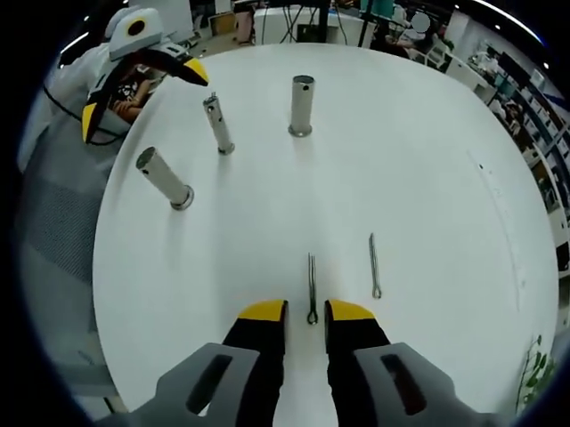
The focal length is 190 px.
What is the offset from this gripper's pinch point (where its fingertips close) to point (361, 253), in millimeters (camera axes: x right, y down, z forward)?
(47, -36, 16)

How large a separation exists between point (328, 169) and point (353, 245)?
74 mm

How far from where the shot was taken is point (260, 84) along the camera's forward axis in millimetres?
238

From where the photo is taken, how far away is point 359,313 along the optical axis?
92mm

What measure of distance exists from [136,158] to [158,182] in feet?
0.46

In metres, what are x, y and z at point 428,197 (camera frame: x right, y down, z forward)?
(0.139, -0.023, 0.165)

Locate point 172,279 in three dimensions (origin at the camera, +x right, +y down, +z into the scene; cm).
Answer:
(-10.2, 5.0, 12.7)

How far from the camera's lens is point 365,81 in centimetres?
25.8

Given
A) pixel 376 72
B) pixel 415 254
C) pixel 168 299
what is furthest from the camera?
pixel 376 72

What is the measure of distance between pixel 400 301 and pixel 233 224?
14.8 cm

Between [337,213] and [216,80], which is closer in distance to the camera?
[337,213]

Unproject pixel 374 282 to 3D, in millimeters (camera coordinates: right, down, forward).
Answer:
(60, 48, 133)

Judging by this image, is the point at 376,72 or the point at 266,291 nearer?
the point at 266,291

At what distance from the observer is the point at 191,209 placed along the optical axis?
152 mm

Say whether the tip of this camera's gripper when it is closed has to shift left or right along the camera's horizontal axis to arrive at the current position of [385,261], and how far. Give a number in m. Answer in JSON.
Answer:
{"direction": "right", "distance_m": 0.067}

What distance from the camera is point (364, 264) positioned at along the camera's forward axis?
0.14 metres

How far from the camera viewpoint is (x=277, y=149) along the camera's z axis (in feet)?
0.59

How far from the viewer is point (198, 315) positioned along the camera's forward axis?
0.12 m

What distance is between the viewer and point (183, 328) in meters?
0.11

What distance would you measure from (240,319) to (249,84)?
305 mm

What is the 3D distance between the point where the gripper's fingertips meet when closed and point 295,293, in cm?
1.1

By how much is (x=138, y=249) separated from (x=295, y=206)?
6.15 inches

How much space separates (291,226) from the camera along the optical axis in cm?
14.9

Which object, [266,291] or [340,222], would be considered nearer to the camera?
[266,291]

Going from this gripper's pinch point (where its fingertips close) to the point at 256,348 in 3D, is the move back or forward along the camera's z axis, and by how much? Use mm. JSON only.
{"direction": "back", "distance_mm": 58}

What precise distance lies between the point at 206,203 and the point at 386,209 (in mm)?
159

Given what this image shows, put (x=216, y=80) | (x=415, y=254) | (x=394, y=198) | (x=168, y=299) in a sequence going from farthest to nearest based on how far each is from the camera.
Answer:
1. (x=216, y=80)
2. (x=394, y=198)
3. (x=415, y=254)
4. (x=168, y=299)
